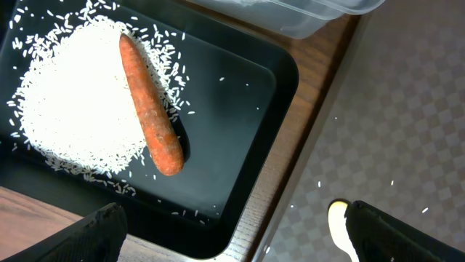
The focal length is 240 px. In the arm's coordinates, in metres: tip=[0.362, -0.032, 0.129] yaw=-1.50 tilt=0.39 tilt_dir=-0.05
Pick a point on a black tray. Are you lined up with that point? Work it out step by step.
Black tray: pixel (231, 128)
Spot straight below the gripper: (226, 157)
Offset right in the picture ~ 0.005 m
Offset up in the picture ~ 0.028 m
Picture right, in the arm's axes = (cos(yaw), sin(yaw)) = (cos(-1.50), sin(-1.50)) = (0.071, -0.997)
Picture up, in the arm's axes = (-sin(yaw), cos(yaw)) = (0.997, 0.071)
Move = offset right * picture right + offset up * picture up = 0.005 * (0.071, -0.997) + 0.028 * (0.997, 0.071) = (0.028, -0.003) m
Target = tip + move = (0.362, -0.032) + (0.028, -0.003) = (0.390, -0.035) m
Length of the move = sqrt(0.028**2 + (-0.003)**2) = 0.028 m
Lined up (within 0.02 m)? 0.028 >= 0.02, so no
